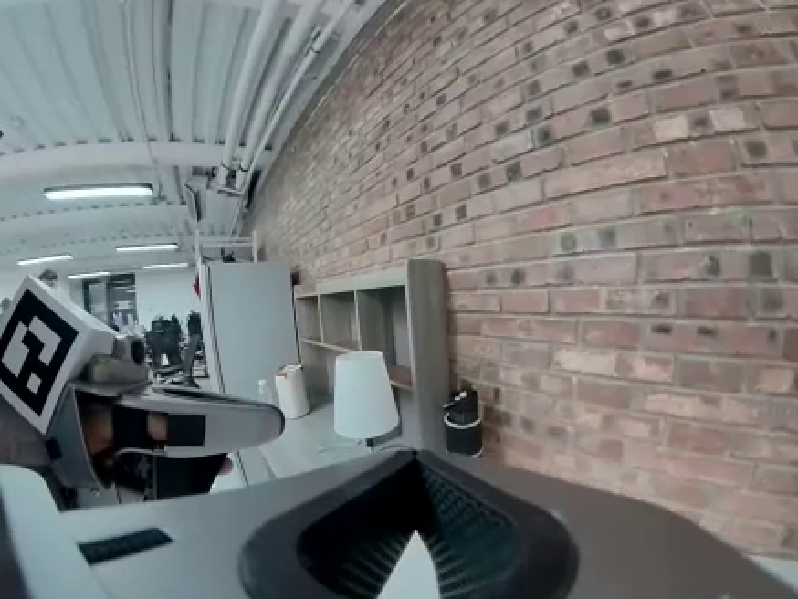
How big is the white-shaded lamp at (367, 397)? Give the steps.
Real span ≈ 19.9 cm
Edges: (367, 351), (367, 441)
Apparent span = 441 − 351 = 90 px
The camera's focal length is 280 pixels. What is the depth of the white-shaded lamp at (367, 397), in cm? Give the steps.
Distance from the camera = focal length × real span / apparent span = 280 × 19.9 / 90 = 61.9 cm
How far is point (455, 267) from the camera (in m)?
0.714
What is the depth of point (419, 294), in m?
0.685
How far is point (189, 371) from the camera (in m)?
2.300
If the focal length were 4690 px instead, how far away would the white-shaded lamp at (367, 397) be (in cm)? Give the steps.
Distance from the camera = focal length × real span / apparent span = 4690 × 19.9 / 90 = 1037.0 cm
